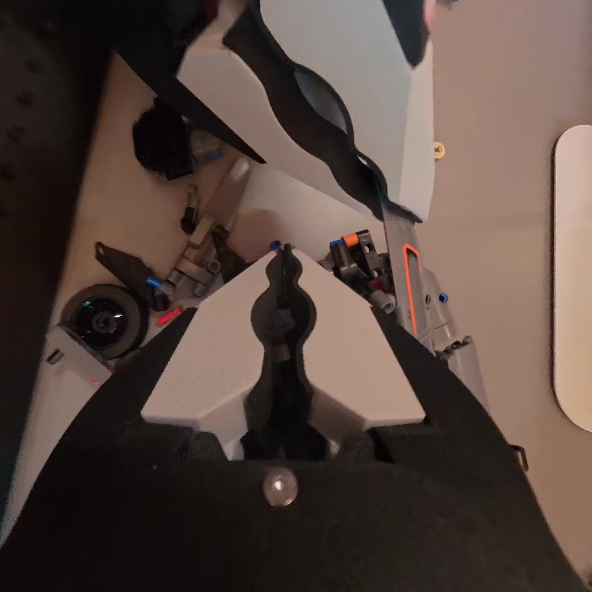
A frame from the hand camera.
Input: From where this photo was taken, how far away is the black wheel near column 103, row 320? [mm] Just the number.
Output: 166
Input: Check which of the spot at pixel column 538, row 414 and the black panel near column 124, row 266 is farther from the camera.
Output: spot at pixel column 538, row 414
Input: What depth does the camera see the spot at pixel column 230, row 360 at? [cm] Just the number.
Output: 7.7
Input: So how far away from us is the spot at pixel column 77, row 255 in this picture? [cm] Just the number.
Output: 17.4
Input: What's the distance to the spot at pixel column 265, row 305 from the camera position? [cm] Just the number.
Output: 10.1
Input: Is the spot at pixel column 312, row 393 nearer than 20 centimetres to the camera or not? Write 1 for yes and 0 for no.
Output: 1
